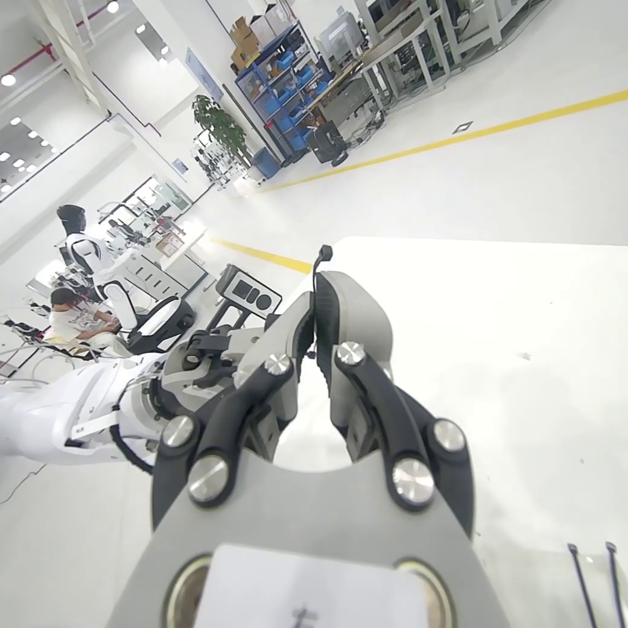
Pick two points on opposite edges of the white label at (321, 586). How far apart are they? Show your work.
True size: about 3.6 cm
Opposite edges: (205, 586), (420, 586)
Size in the image = 420 - 205 = 215 px
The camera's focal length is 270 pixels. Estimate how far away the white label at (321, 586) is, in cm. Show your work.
Depth = focal length * true size / size in the image = 270 * 3.6 / 215 = 4.5 cm
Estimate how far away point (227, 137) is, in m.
4.914
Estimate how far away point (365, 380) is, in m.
0.078
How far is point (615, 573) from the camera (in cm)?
18.3
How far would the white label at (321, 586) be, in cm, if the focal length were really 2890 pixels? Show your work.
Depth = focal length * true size / size in the image = 2890 * 3.6 / 215 = 48.4 cm
